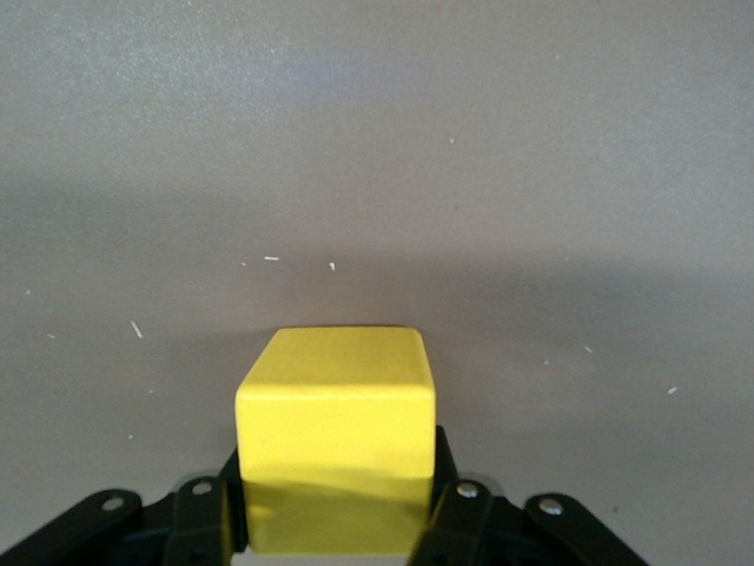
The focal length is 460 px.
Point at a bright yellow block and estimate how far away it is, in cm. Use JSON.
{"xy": [336, 400], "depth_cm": 11.4}
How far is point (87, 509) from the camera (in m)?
0.103
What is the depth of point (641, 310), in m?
0.159
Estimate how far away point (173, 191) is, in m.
0.148
